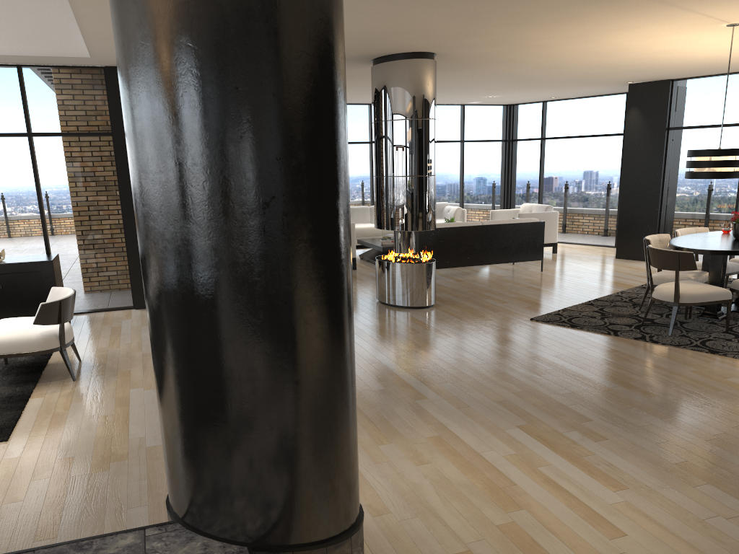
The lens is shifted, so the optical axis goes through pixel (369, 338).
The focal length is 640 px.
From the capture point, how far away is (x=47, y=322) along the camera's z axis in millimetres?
4898

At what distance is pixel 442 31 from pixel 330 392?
14.6 ft

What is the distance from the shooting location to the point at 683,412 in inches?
164

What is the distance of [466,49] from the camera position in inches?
257

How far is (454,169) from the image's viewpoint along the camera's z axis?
13032 mm

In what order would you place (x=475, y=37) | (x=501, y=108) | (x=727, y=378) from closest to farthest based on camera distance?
(x=727, y=378) → (x=475, y=37) → (x=501, y=108)

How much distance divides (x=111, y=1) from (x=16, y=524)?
2365 millimetres

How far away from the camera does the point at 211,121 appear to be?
204cm

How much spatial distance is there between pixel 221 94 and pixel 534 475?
96.4 inches

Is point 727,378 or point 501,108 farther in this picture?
point 501,108

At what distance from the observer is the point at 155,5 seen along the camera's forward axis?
201cm

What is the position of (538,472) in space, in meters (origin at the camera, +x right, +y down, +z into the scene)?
(0.91, 0.72, 3.43)

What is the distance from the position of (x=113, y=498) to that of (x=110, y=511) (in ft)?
0.46

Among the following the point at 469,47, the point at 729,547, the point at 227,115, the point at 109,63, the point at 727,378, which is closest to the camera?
the point at 227,115

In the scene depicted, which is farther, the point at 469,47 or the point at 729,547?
the point at 469,47

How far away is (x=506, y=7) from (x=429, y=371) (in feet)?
9.30

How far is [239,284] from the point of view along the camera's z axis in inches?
85.4

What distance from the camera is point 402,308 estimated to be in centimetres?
740

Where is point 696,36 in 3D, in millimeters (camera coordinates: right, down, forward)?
(3162, -2915, 6154)

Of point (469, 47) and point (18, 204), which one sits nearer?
point (469, 47)

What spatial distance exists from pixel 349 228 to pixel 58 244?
20.3 feet

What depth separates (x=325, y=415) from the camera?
2.33 meters

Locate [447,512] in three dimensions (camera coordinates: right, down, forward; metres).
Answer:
(0.38, 0.84, 3.06)
